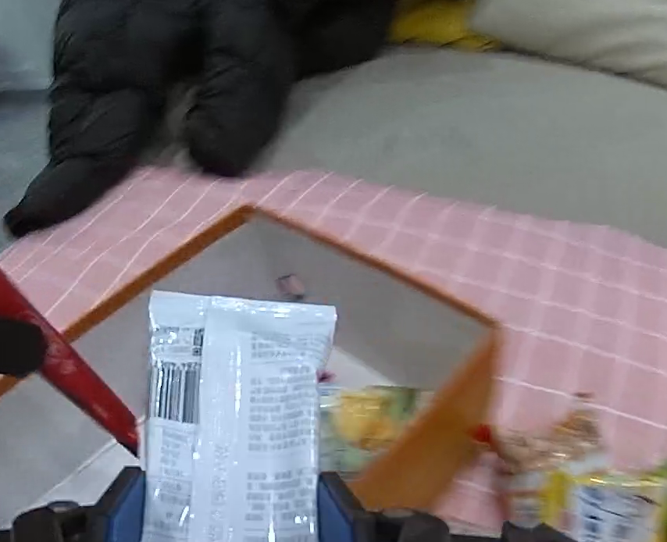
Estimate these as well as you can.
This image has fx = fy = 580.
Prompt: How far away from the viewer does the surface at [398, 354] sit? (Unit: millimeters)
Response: 397 millimeters.

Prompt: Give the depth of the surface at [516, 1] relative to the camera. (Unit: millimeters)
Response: 785 millimeters.

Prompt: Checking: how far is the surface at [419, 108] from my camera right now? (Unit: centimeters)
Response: 74.1 centimeters.

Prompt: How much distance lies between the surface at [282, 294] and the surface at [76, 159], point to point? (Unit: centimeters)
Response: 37.7 centimeters.

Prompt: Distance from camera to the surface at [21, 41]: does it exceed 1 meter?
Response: Yes.

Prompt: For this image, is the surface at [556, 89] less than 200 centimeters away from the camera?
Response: Yes.

